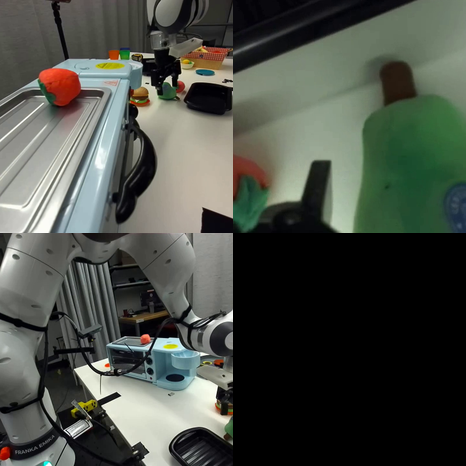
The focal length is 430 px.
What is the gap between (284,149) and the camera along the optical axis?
0.666 ft

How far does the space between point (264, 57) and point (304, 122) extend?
0.140ft

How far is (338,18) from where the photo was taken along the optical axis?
158 millimetres

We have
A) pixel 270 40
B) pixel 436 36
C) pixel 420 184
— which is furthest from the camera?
pixel 436 36

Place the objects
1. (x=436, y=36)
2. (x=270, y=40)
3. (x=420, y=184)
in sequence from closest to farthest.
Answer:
1. (x=420, y=184)
2. (x=270, y=40)
3. (x=436, y=36)

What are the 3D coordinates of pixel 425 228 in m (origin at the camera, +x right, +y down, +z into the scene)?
(0.024, 0.035, 0.133)

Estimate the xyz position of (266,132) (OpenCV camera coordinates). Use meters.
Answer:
(-0.039, 0.008, 0.202)

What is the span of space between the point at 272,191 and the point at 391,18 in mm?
99

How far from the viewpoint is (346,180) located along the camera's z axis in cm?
20.2

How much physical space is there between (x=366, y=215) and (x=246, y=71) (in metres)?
0.091

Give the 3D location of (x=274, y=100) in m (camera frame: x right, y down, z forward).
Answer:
(-0.035, -0.007, 0.199)

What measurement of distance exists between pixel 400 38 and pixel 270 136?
0.076 meters

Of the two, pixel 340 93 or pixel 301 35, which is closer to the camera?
pixel 301 35

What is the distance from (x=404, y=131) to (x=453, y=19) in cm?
5.8

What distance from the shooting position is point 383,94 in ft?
0.619

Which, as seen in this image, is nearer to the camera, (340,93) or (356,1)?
(356,1)

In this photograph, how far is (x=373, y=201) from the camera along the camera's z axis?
150 millimetres

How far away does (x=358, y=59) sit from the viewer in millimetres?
190

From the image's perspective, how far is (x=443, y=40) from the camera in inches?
7.23

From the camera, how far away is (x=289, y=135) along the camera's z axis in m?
0.201

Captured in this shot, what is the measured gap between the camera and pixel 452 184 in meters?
0.139

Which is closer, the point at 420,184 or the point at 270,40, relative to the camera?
the point at 420,184

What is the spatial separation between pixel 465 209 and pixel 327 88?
0.087 meters
